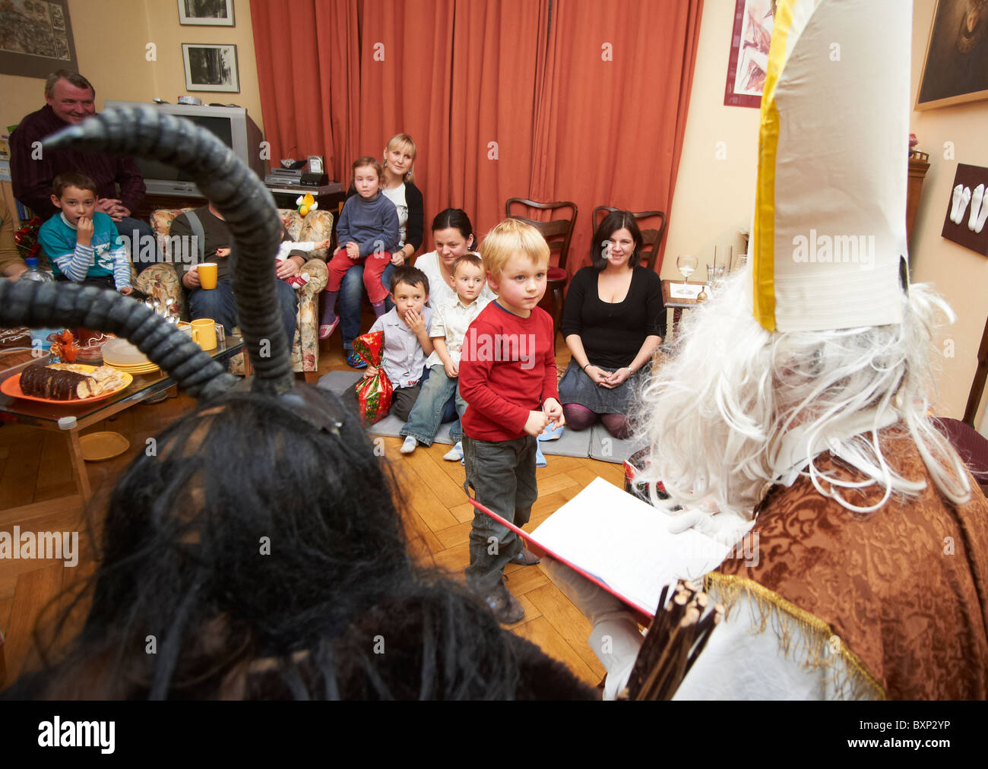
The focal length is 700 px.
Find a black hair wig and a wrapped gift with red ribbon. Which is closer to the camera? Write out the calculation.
Black hair wig: pixel (272, 578), depth: about 55.8 cm
Wrapped gift with red ribbon: pixel (375, 384), depth: about 255.6 cm
Depths: 55.8 < 255.6
Answer: black hair wig
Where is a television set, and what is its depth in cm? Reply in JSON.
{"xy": [214, 122], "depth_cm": 328.2}
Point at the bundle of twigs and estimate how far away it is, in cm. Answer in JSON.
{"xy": [672, 643], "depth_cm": 78.7}
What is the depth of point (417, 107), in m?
3.421
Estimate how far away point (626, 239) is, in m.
2.474
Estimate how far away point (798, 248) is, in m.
0.806
